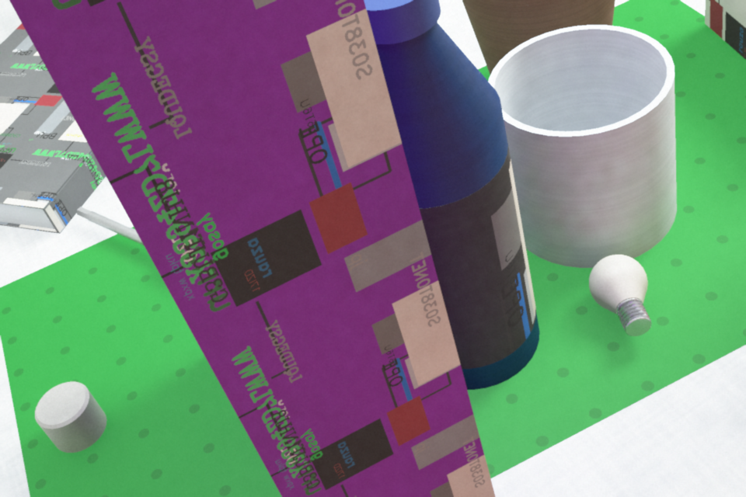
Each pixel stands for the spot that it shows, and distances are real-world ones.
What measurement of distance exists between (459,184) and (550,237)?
0.400 ft

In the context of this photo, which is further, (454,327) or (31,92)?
(31,92)

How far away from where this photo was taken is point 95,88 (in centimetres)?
17.7

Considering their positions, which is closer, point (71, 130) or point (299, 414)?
point (299, 414)

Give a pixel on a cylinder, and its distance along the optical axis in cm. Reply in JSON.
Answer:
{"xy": [71, 417], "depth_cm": 43.9}

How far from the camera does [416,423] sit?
10.81 inches

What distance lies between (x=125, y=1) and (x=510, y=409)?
287 millimetres

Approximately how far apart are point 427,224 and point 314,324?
0.427 feet

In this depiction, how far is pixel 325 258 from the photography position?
224mm

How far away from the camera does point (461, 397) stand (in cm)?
27.6

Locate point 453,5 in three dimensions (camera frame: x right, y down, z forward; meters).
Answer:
(0.053, -0.161, 0.651)

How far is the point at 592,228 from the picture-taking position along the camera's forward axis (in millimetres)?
443

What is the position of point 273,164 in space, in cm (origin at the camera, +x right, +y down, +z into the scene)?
(-2.1, -1.7, 20.3)

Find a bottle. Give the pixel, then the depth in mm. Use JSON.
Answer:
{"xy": [460, 188], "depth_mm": 348}

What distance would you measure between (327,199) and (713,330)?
262 millimetres

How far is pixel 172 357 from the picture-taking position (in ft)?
1.579

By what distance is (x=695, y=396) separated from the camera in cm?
39.9

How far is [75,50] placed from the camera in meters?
0.171

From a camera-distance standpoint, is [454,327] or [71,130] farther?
[71,130]
